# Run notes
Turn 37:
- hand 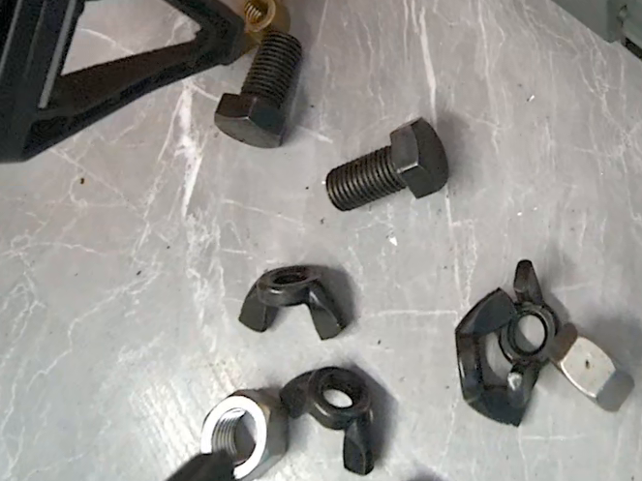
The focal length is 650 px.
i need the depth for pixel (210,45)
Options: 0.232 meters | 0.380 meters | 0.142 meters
0.232 meters
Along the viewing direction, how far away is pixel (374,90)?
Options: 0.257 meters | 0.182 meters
0.257 meters
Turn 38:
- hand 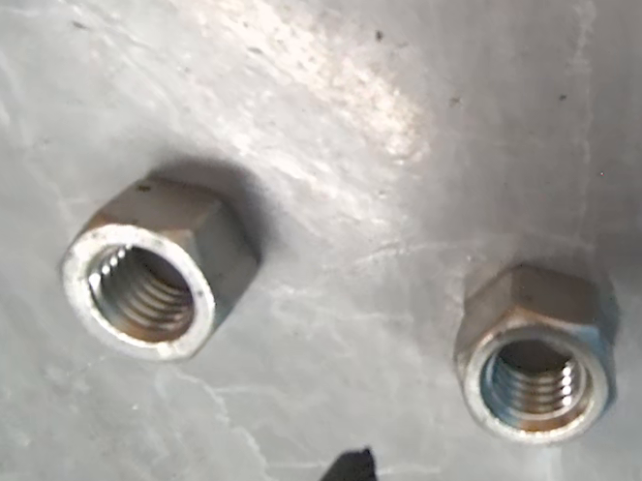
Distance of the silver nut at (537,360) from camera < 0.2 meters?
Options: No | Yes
Yes
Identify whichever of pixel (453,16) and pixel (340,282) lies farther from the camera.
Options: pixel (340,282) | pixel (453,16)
pixel (340,282)
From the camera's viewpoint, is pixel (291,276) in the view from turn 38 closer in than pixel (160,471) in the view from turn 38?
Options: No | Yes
Yes
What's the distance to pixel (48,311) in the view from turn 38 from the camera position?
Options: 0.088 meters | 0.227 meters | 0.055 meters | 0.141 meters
0.141 meters
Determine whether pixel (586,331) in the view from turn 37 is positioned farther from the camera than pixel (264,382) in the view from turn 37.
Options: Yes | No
No
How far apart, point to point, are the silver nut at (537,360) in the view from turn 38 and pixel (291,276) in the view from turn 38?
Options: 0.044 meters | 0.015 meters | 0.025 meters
0.044 meters
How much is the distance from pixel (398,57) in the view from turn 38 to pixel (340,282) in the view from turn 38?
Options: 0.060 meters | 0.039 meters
0.039 meters
